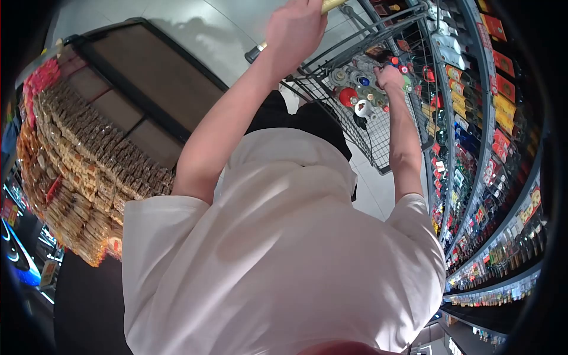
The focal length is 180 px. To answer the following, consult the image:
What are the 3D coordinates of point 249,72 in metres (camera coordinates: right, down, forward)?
(-0.042, -0.167, 0.248)

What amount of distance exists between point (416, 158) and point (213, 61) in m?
1.277

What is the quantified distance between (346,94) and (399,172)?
465mm

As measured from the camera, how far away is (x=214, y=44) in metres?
0.932

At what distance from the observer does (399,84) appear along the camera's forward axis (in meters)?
0.414

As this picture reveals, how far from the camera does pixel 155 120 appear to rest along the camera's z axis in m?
0.616

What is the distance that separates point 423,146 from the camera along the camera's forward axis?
681 millimetres

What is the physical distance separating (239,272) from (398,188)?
32.7 cm

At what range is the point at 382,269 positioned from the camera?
18.0 centimetres

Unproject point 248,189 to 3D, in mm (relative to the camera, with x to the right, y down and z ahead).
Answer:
(-42, 15, 269)

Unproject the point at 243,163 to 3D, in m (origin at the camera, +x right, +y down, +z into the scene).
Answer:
(-0.079, -0.039, 0.429)

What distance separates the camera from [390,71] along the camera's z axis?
0.417 meters

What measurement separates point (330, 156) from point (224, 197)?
0.923ft

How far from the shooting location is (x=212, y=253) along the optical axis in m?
0.179

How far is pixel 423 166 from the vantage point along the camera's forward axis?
151.5cm

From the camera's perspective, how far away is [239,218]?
0.729 ft
